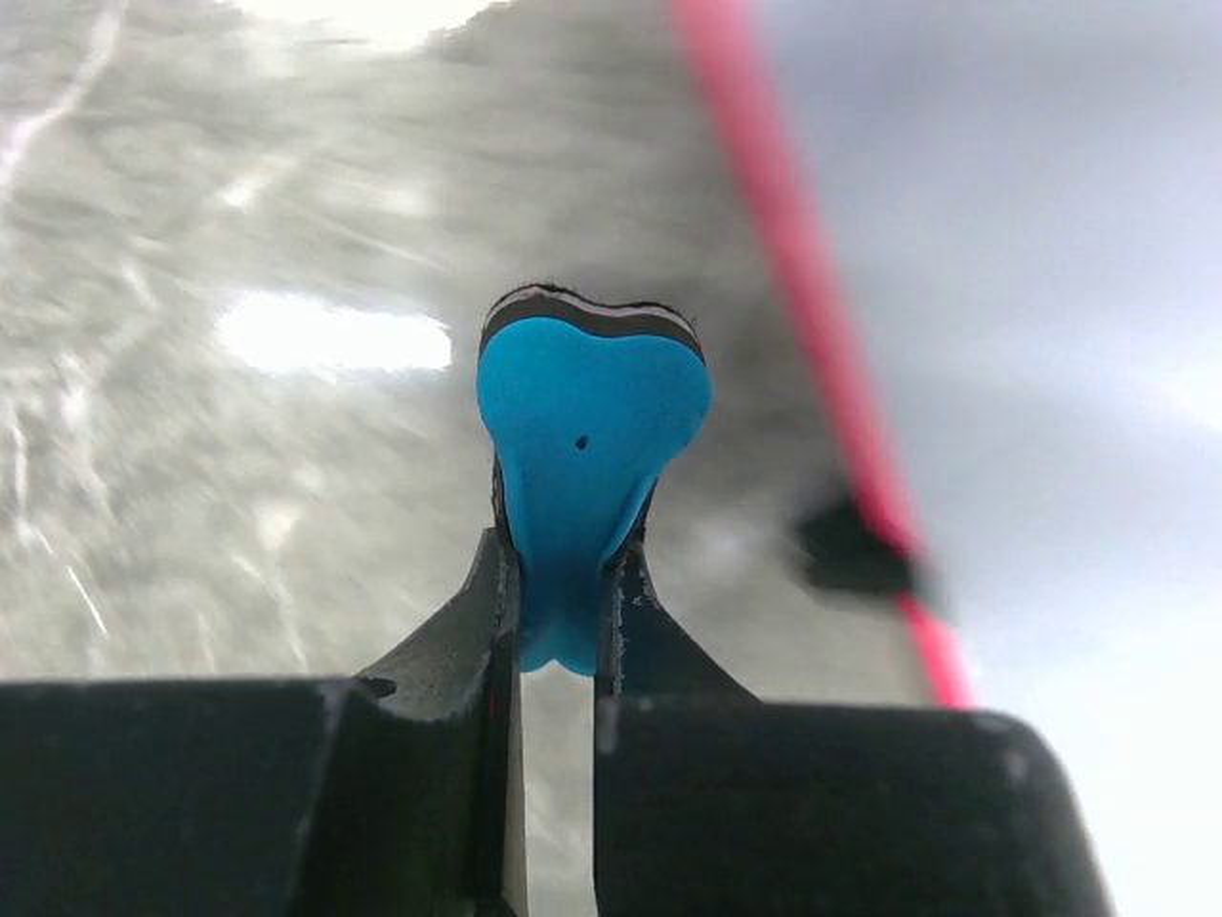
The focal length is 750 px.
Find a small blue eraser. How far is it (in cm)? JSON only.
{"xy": [583, 430], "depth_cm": 11.8}
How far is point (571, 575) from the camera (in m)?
0.129
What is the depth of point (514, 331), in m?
0.113
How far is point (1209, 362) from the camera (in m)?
0.174
